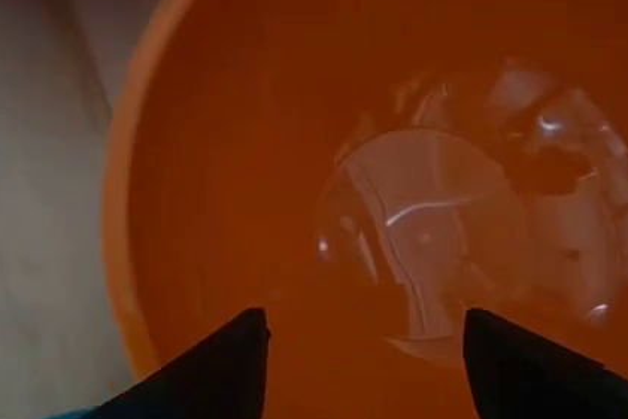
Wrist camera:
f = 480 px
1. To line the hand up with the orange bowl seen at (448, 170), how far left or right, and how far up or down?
Right: 0.039 m, then up: 0.016 m
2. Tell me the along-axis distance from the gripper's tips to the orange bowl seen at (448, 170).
0.110 m
